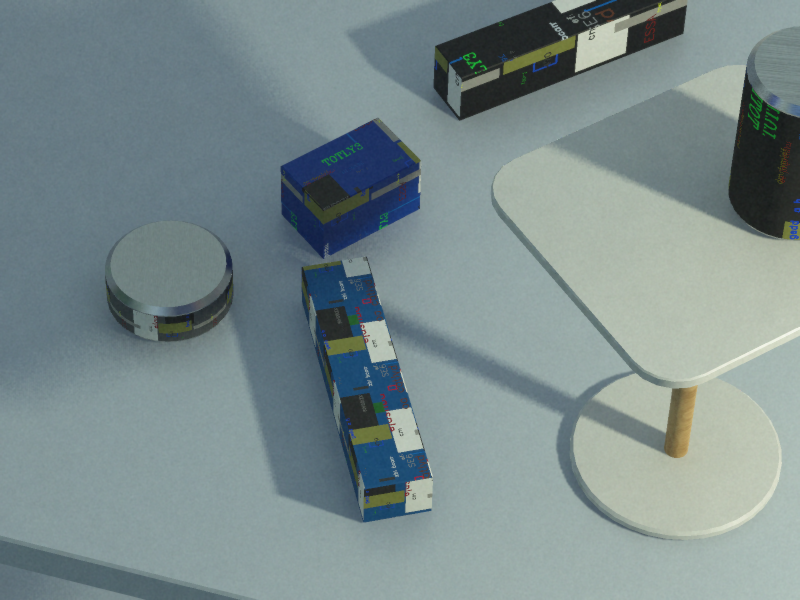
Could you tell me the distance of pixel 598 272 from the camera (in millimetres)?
1721

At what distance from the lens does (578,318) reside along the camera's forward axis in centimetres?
200.3

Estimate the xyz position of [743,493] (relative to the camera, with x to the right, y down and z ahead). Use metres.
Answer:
(0.219, 0.123, 1.899)

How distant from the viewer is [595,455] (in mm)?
1917

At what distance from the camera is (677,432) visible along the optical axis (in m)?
1.90

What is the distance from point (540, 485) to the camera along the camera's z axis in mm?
1910

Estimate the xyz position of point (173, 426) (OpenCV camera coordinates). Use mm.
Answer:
(-147, 82, 1936)

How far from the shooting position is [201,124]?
2.12 metres

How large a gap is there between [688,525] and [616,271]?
0.23 m

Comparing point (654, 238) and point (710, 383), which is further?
point (710, 383)

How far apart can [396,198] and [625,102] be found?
0.20 meters

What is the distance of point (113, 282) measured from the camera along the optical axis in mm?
1971

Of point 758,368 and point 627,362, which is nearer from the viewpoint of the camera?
point 627,362

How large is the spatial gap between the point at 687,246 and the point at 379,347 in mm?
277

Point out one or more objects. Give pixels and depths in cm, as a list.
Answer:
- box [350, 187]: 201.0 cm

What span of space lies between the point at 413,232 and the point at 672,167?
0.32 metres

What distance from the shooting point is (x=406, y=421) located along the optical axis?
1.90 metres

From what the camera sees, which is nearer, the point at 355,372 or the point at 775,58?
the point at 775,58
